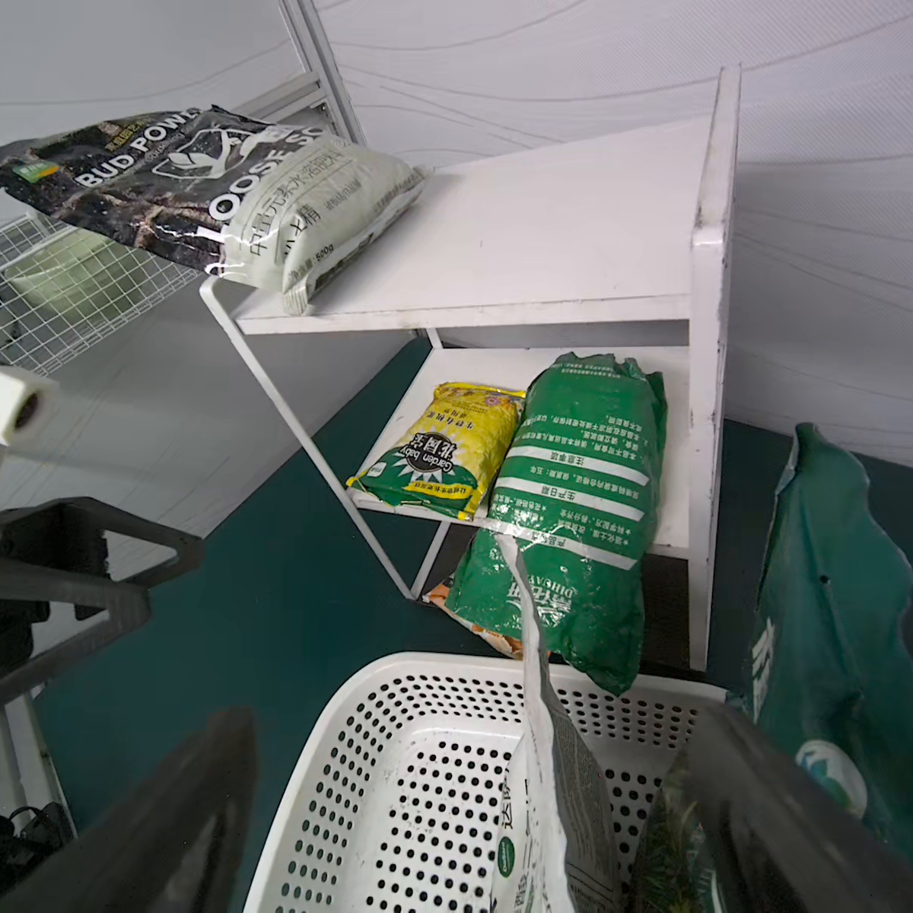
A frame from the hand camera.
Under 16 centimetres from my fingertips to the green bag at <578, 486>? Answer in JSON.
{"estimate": false}

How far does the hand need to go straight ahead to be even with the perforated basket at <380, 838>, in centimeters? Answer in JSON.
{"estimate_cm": 18.1}

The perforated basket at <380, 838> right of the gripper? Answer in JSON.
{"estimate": false}

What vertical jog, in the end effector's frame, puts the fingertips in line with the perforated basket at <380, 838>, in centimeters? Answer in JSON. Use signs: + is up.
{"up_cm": -36.8}

